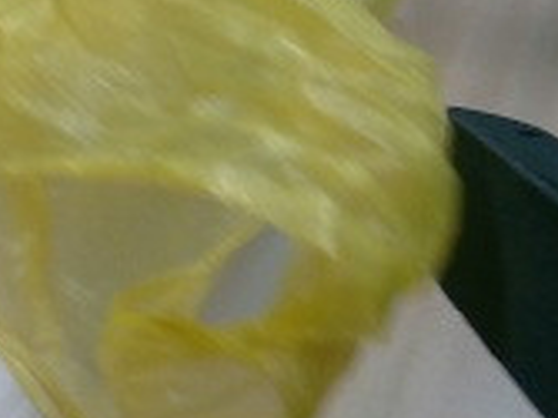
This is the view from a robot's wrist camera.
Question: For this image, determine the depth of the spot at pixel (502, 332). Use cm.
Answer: 9.4 centimetres

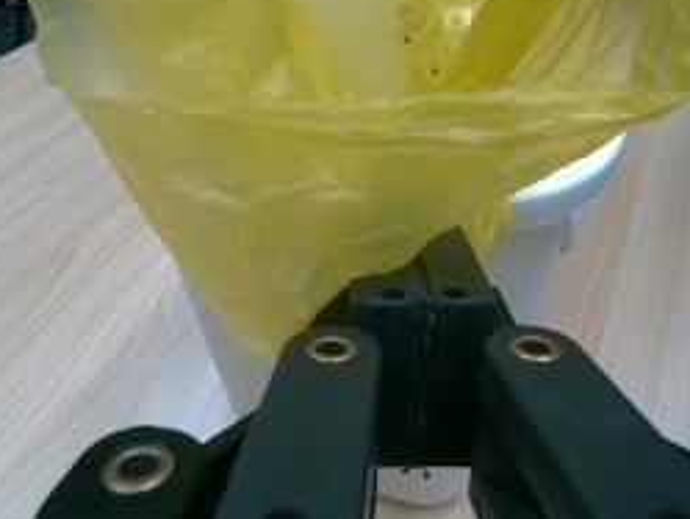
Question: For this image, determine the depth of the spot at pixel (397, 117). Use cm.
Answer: 9.4 centimetres

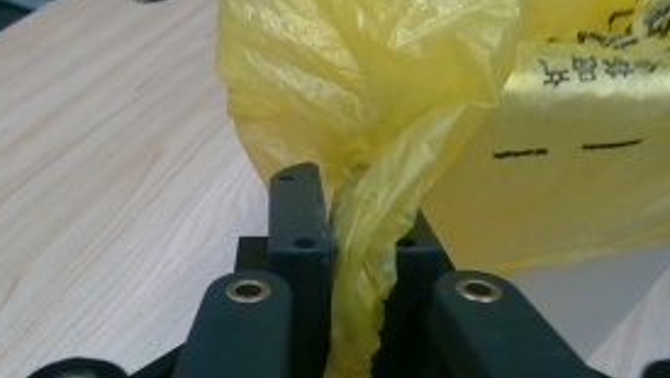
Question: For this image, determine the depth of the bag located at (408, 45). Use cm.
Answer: 10.1 centimetres

